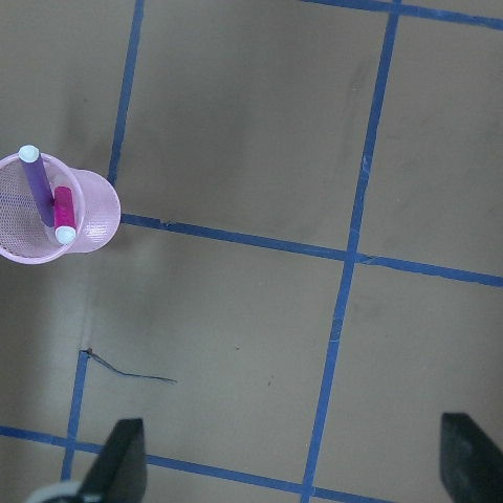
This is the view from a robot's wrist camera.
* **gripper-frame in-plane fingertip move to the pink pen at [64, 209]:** 6.6 inches to the left / 2.6 inches up
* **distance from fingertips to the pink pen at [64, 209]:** 12.0 inches
